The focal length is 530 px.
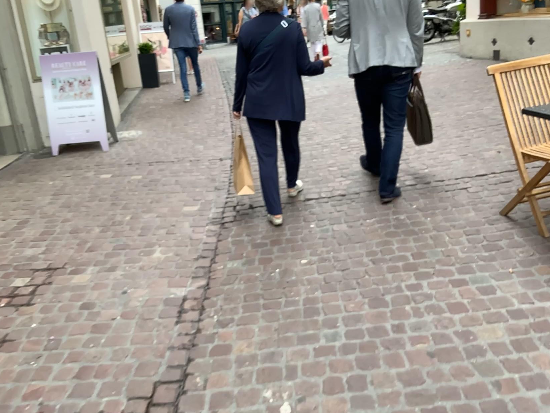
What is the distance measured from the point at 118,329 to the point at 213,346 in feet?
1.75

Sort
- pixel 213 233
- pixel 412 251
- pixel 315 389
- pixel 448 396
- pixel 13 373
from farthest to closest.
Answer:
pixel 213 233 > pixel 412 251 > pixel 13 373 > pixel 315 389 > pixel 448 396

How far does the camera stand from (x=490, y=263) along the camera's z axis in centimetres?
274

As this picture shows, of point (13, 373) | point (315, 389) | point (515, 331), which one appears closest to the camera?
point (315, 389)

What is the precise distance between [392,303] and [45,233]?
102 inches

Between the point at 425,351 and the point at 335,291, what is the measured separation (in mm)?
647

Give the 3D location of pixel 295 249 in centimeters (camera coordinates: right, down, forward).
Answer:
(13, 26, 327)

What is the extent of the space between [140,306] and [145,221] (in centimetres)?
123

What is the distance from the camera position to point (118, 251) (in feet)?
11.5

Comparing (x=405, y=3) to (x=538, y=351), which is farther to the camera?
(x=405, y=3)

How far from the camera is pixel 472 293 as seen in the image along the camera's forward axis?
2507 mm

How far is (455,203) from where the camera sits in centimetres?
352

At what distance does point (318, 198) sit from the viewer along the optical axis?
158 inches

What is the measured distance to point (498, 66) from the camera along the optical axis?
3071 mm

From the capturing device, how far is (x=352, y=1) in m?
3.40

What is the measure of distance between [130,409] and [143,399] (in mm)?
63

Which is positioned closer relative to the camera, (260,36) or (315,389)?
(315,389)

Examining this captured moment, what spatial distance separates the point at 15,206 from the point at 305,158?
2530mm

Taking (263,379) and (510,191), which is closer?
(263,379)

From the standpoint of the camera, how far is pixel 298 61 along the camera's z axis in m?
3.48

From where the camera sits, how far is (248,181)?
175 inches

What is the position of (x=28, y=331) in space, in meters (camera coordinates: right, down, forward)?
(-1.23, 0.62, 2.67)

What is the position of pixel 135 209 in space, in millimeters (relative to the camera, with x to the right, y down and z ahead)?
(-1102, 18, 4223)
